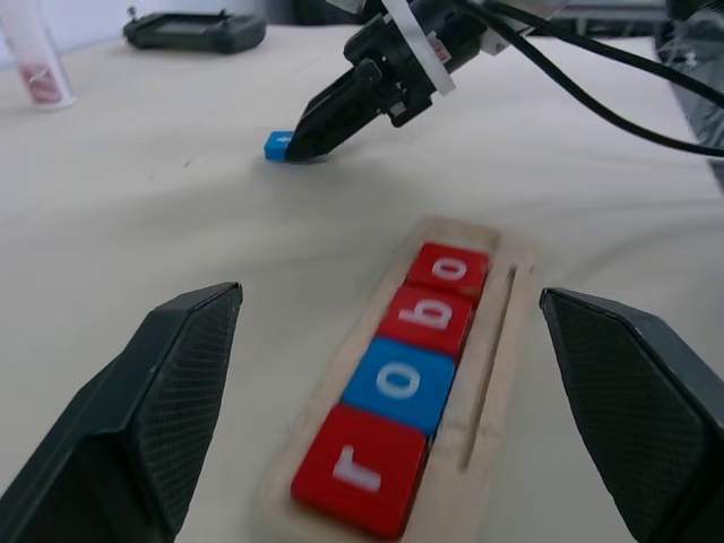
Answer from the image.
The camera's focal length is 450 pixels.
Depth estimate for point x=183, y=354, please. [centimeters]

Roughly 6.9 centimeters from the viewpoint.

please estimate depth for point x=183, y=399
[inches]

2.7 inches or so.

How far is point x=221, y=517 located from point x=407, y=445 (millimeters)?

I get 54 millimeters.

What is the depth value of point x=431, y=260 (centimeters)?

Depth: 19.7 centimeters.

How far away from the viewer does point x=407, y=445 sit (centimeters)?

12.3 centimeters or so.

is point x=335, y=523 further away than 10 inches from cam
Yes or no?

No

